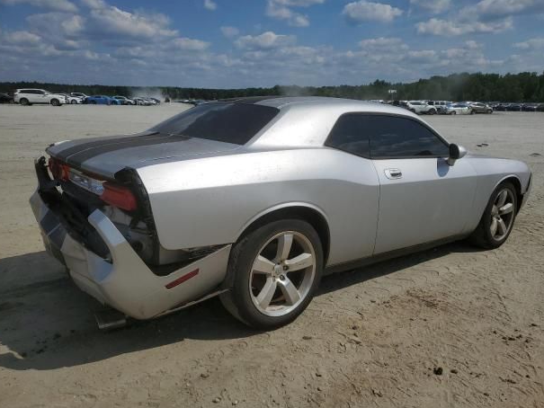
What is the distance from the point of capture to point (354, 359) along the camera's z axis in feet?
9.67

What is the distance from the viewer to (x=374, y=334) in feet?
10.6

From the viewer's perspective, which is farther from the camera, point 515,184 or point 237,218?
point 515,184

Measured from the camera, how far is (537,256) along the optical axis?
4.87 meters

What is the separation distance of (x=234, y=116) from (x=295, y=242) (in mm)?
1107

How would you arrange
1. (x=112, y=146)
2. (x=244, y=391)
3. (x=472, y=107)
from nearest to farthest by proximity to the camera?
(x=244, y=391), (x=112, y=146), (x=472, y=107)

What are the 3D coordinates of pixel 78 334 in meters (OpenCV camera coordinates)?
(-1.26, 0.85, 3.13)

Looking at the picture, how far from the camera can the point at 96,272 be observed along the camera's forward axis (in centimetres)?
270

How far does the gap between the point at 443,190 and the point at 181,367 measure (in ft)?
8.78

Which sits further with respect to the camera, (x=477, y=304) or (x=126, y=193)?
(x=477, y=304)

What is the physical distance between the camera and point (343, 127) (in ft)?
12.0

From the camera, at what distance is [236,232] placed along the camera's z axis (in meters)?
2.90

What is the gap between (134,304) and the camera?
270cm

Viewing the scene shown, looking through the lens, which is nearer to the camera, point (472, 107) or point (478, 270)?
point (478, 270)

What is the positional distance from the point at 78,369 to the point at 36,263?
1.86 metres

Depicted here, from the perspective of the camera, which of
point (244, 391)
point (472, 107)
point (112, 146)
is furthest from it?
point (472, 107)

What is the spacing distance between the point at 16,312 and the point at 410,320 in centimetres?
282

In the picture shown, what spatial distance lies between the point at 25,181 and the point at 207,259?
6096 millimetres

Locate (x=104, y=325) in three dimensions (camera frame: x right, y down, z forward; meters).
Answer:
(-0.99, 0.72, 2.83)

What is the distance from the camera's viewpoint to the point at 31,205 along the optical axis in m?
3.58

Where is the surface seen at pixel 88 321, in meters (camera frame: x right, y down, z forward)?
(-1.26, 0.81, 3.30)

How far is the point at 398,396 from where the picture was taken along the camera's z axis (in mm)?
2607

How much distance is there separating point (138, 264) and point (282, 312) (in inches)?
43.2
